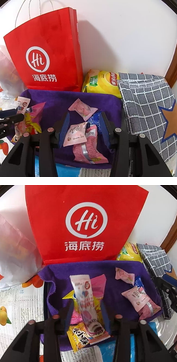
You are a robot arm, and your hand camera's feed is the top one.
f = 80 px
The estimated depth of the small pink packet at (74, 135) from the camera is 6.0 inches.
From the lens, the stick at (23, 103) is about 6.3 inches away.
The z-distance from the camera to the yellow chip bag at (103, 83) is 10.9 inches.
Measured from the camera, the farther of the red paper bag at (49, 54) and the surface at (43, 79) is the surface at (43, 79).
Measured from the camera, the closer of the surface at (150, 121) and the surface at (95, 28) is the surface at (150, 121).
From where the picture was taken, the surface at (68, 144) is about 5.5 inches away.
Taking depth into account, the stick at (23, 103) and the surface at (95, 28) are 11.9 inches apart.
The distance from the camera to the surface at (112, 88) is 10.6 inches.
